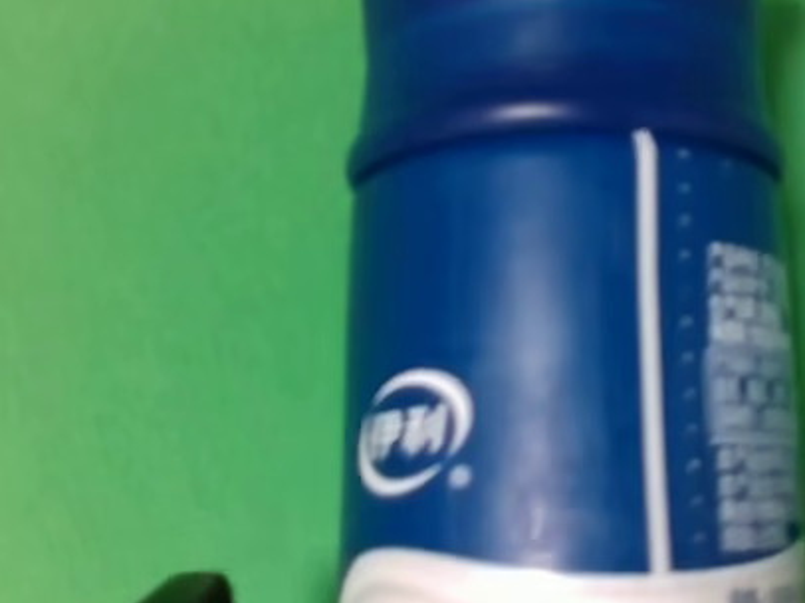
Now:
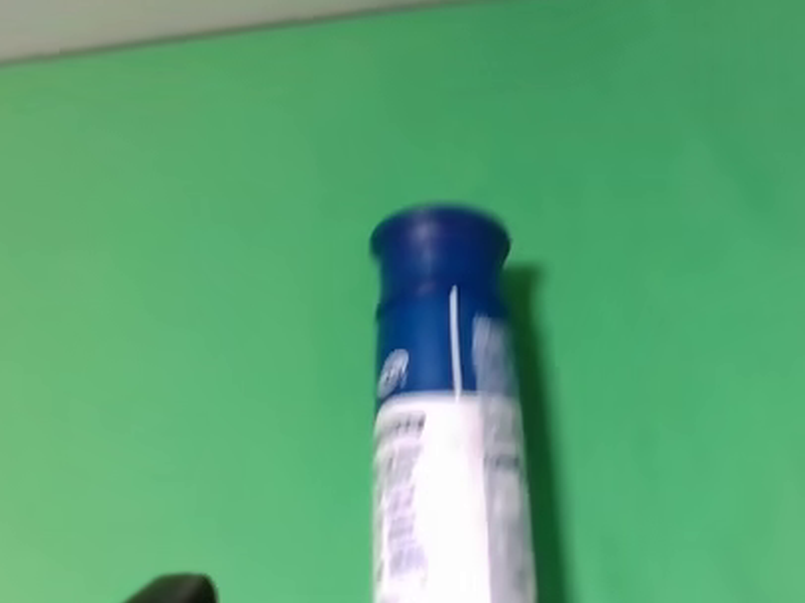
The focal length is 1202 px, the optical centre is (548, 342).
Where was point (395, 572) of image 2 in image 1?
out of view
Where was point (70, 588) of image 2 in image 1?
out of view
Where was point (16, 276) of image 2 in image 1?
out of view
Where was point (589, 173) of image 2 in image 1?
out of view
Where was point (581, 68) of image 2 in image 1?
out of view
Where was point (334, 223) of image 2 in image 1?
out of view
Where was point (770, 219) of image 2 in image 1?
out of view
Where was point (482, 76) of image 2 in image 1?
out of view
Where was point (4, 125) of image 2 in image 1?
out of view
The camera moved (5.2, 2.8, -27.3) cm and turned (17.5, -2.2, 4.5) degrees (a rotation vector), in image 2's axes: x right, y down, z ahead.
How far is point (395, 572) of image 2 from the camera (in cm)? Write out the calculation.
Same point in image 1: out of view, so can't triangulate
Estimated depth ~ 36.9 cm
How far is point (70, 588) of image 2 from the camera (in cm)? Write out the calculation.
Same point in image 1: out of view, so can't triangulate
Estimated depth ~ 39.8 cm
